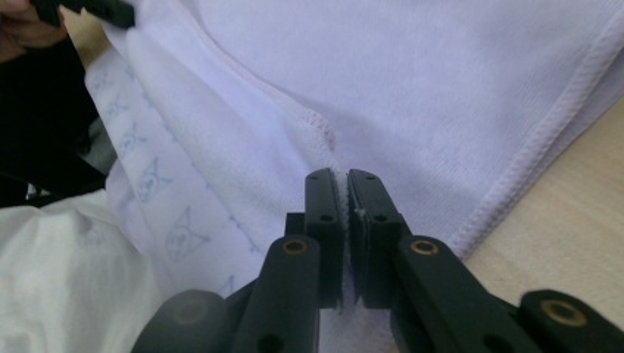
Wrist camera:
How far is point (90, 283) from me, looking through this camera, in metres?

Approximately 0.244 metres.

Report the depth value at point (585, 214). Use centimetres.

Approximately 13.3 centimetres.

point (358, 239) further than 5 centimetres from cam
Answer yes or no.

Yes.

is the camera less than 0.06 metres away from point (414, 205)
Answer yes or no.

No.

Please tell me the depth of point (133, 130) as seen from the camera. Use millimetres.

Approximately 212 millimetres.

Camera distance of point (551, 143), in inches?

Approximately 4.7 inches.

